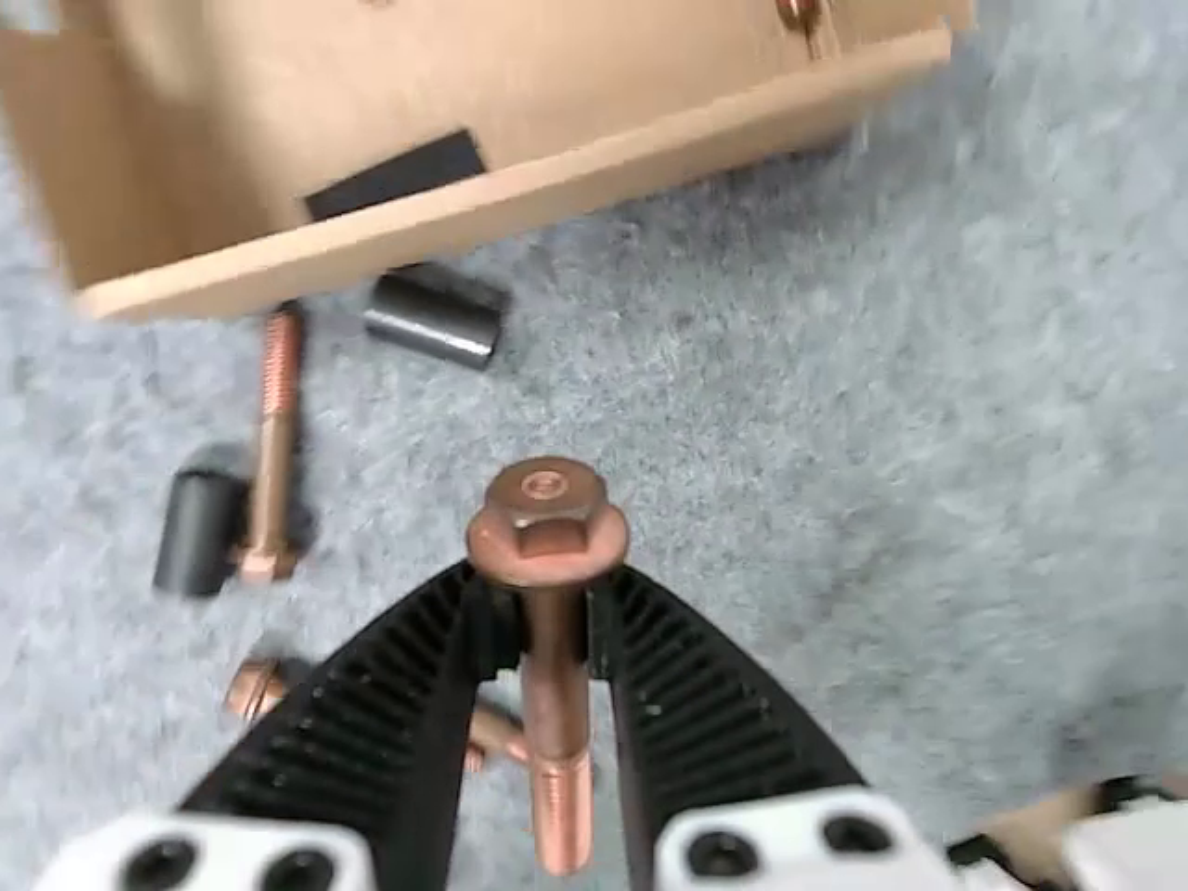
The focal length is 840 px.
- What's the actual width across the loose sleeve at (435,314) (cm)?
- 3.6 cm
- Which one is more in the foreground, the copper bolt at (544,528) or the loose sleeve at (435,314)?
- the copper bolt
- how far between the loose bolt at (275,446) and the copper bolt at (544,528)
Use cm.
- 14.3 cm
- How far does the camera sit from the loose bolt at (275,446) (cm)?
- 23.3 cm
